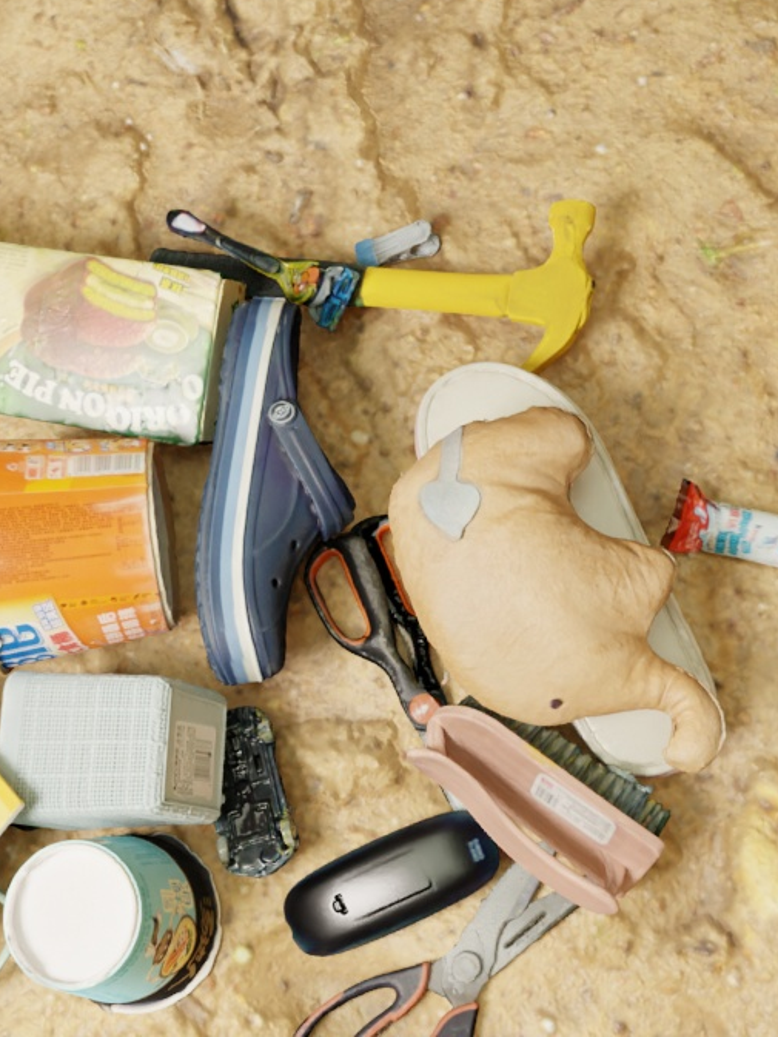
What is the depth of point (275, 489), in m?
0.835
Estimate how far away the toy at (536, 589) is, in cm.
78.4
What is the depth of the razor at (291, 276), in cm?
93.1
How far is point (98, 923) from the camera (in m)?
0.757
